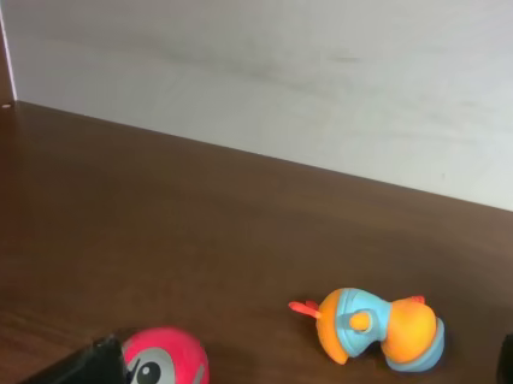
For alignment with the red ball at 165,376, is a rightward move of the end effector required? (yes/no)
No.
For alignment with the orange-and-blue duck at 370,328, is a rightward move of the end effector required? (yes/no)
Yes.
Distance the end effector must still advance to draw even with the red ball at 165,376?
About 8.0 centimetres.
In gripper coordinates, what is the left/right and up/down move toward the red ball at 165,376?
Aligning the claw with the red ball at 165,376 in the tool frame takes 8.1 centimetres to the left and 9.7 centimetres down.
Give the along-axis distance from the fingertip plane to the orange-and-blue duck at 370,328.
The orange-and-blue duck at 370,328: 14.8 centimetres.
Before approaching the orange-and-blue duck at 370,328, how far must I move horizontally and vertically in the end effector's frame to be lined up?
Move 3.9 centimetres to the right and 12.4 centimetres down.
